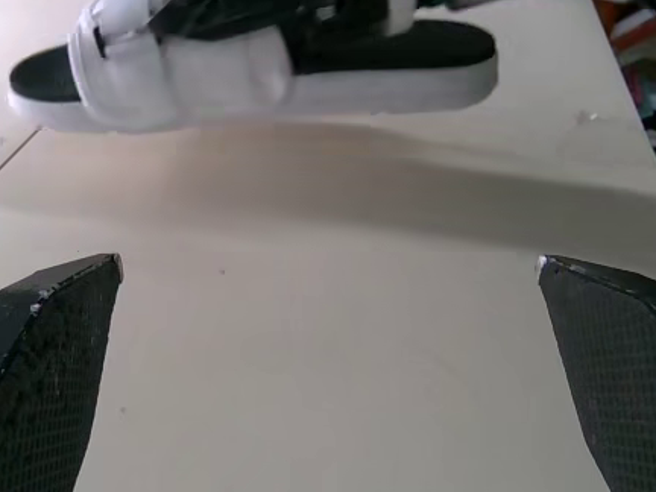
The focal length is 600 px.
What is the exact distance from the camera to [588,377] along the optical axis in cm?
9.0

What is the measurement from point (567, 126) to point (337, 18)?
0.739 ft

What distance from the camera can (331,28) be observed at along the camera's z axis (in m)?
0.243

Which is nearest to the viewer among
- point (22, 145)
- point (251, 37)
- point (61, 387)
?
point (61, 387)

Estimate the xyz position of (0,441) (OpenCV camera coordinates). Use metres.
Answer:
(-0.033, 0.020, 0.058)

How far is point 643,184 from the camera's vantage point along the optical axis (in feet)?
1.185

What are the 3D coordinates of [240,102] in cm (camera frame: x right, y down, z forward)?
(-3.9, -6.3, 25.9)

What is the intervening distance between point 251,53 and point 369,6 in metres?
0.052

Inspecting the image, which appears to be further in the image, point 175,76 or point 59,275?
point 175,76

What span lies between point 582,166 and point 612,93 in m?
0.117

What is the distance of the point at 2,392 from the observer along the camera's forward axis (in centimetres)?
5.9

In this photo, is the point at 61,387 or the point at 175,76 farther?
the point at 175,76

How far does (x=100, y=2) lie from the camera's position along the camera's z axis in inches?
9.47

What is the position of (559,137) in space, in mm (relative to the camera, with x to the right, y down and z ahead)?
(148, -70, 394)

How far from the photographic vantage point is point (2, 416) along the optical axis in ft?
0.192

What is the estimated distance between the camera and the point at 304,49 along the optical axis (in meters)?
0.255

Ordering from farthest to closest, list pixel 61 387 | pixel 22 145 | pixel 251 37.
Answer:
1. pixel 22 145
2. pixel 251 37
3. pixel 61 387

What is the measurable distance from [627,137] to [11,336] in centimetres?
41.7

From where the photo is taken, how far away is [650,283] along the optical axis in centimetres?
8.2

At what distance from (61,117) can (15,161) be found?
0.235 feet

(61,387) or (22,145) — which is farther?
(22,145)

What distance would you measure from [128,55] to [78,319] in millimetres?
186

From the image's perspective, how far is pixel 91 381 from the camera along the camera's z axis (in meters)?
0.084
